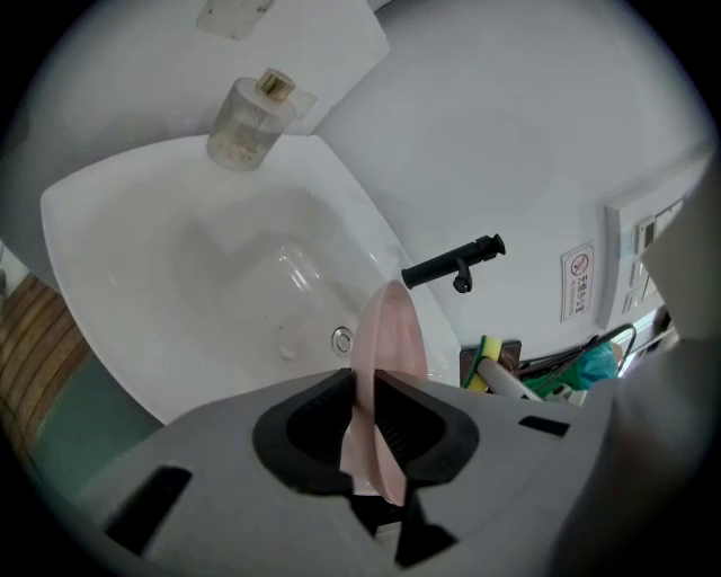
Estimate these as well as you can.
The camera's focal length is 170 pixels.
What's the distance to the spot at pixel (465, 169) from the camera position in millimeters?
About 265 millimetres
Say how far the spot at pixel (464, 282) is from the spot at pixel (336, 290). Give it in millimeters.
About 216 millimetres
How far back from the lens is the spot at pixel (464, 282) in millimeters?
About 221 millimetres
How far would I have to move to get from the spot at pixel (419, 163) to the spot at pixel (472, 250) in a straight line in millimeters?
About 200 millimetres
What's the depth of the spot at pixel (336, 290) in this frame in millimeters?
About 315 millimetres
